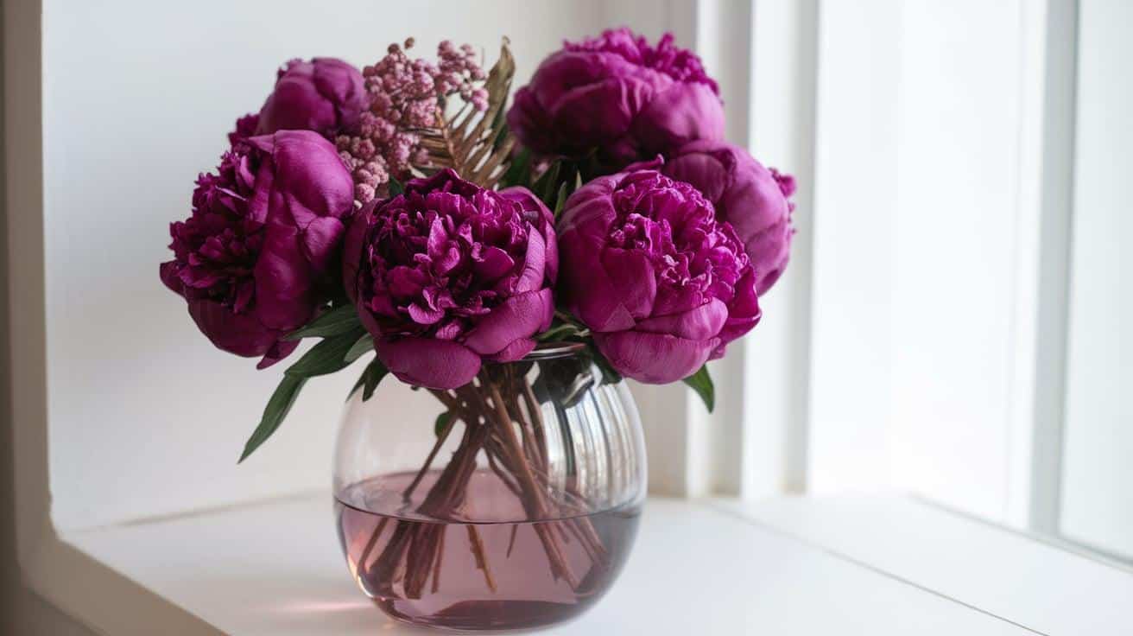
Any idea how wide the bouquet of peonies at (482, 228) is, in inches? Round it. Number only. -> 12
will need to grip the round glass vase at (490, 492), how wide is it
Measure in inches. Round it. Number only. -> 7
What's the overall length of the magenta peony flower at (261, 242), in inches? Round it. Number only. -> 5
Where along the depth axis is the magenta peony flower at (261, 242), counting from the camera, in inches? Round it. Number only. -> 33
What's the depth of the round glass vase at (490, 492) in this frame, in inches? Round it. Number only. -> 36
